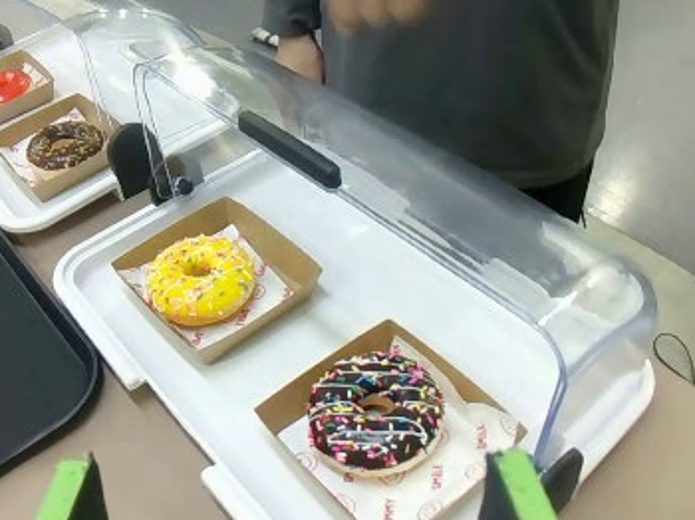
Prompt: The yellow donut: how wide?
A: 8.8 cm
B: 6.0 cm
Response: A

Prompt: Work out how far the yellow donut is from the camera's viewpoint.
A: 60.0 cm
B: 105.8 cm
Response: A

